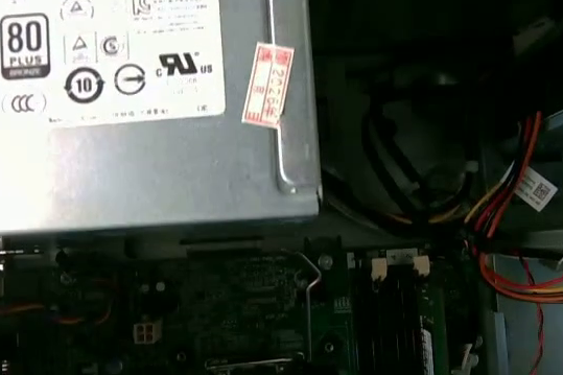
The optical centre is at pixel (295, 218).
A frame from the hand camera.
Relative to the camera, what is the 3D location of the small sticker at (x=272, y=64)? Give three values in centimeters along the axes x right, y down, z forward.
[-0.4, -2.8, 7.4]

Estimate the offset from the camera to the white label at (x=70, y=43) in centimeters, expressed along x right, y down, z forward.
[-4.0, -3.2, 7.4]

